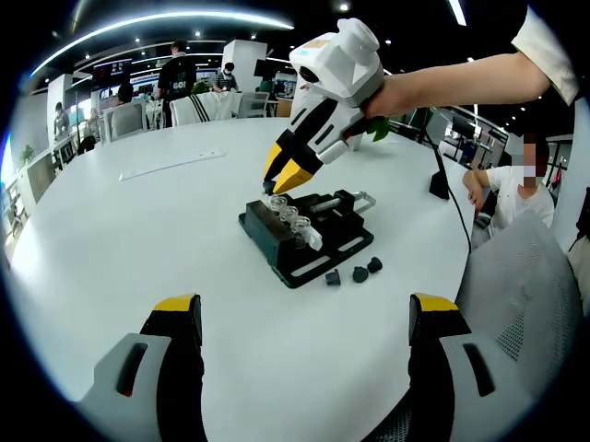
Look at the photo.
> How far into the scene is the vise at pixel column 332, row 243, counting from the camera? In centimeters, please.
The camera sees the vise at pixel column 332, row 243 at a depth of 25.5 cm.
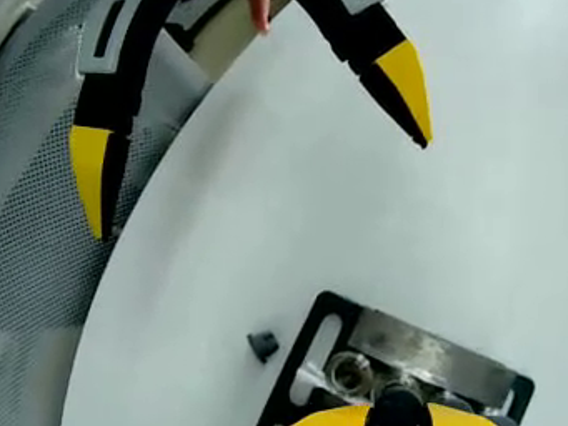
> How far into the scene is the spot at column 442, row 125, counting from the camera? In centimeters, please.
The camera sees the spot at column 442, row 125 at a depth of 22.6 cm.
